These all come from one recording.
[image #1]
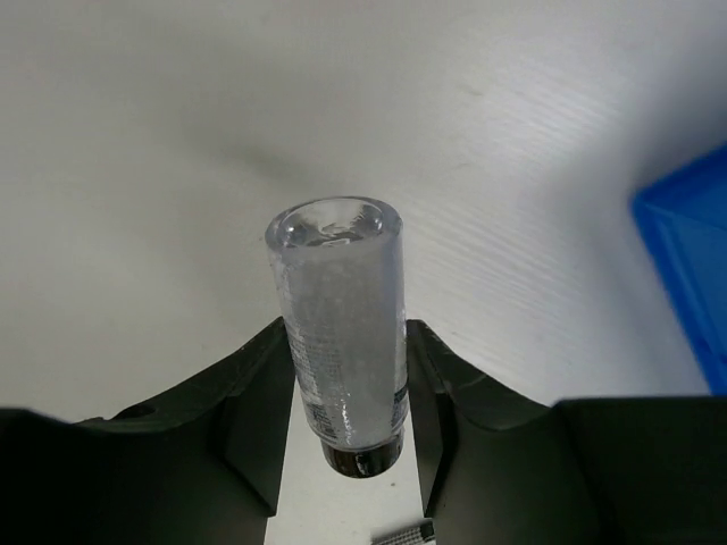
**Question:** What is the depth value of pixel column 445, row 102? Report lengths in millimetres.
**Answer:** Around 179mm.

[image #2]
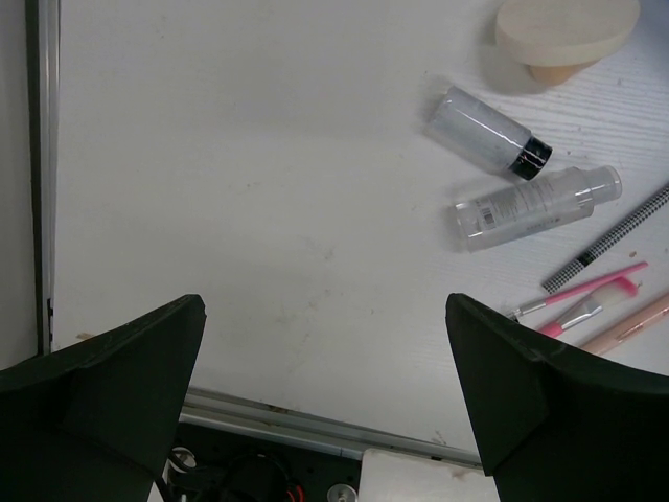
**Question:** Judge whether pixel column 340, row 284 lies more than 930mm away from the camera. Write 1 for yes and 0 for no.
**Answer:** 0

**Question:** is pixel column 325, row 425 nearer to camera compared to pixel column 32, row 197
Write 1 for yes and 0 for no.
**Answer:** 1

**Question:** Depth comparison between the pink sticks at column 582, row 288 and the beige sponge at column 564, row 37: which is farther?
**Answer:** The pink sticks.

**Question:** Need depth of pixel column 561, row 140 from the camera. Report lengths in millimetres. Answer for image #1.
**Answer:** Around 183mm.

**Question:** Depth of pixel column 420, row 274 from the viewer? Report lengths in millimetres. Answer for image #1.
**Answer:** Around 207mm.

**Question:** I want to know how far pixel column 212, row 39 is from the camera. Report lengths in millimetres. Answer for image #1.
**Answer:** Around 173mm.

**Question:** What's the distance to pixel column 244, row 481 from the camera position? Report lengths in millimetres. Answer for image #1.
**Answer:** Around 82mm.

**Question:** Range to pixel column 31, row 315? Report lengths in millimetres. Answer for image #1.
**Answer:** Around 220mm.

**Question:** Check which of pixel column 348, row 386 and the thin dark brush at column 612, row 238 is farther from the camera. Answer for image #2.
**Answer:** Pixel column 348, row 386.

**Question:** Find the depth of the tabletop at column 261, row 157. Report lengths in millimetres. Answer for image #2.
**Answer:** Around 367mm.

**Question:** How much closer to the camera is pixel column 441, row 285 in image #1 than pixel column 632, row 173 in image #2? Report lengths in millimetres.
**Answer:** 112mm.

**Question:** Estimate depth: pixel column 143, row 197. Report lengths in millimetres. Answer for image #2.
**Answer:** Around 393mm.

